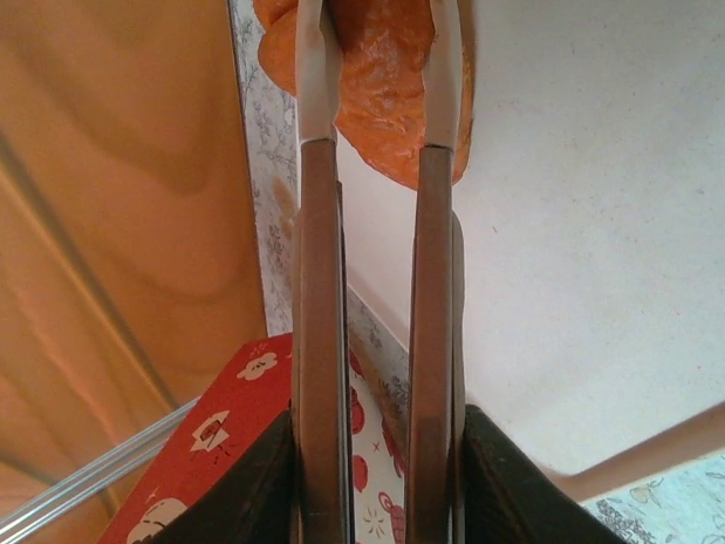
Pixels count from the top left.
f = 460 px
- farther from camera (point (x=234, y=407) vs the orange pastry at (x=385, y=74)): point (x=234, y=407)
- closer one (point (x=469, y=398), point (x=340, y=292)): point (x=340, y=292)
- point (x=21, y=426) depth estimate (cm): 58.6
- point (x=465, y=433)/point (x=50, y=190) closer to camera: point (x=465, y=433)
- point (x=219, y=95) camera depth (cm): 42.5
- line length the orange pastry at (x=385, y=74) to point (x=465, y=433) (cm): 10.0
- d(point (x=50, y=190), point (x=234, y=407)) (cm): 25.1
